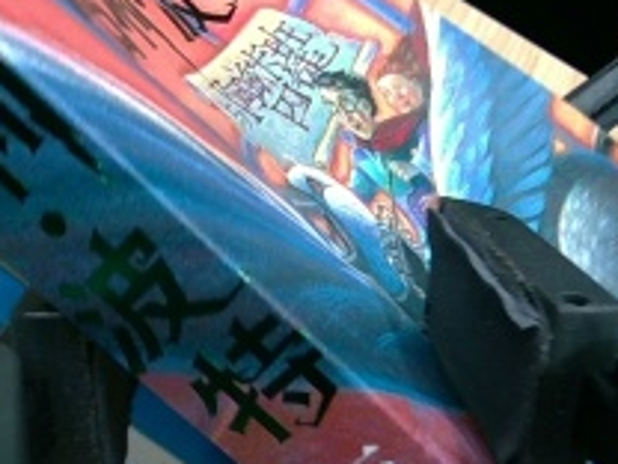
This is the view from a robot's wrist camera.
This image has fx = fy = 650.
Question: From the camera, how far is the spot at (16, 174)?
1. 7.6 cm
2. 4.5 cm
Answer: 1

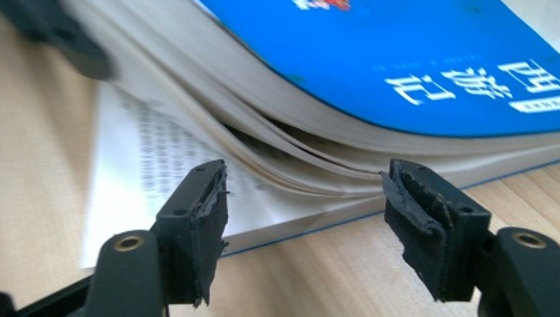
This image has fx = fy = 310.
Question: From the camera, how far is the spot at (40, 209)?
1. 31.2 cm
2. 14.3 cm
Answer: 2

